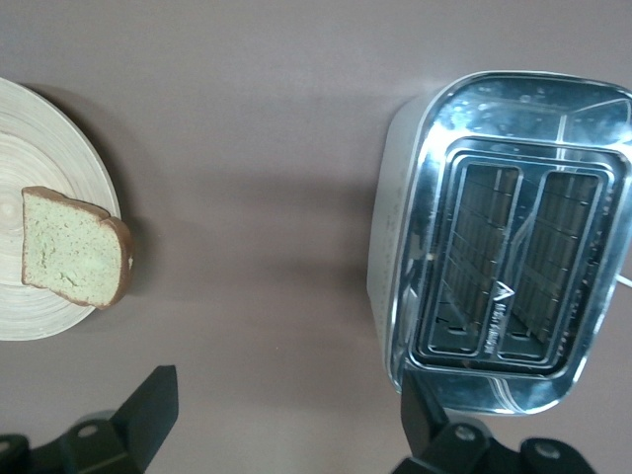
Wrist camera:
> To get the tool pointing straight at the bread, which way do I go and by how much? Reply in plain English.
Slide 0.25 m left and 0.02 m up.
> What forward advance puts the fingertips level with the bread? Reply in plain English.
Around 0.26 m to go.
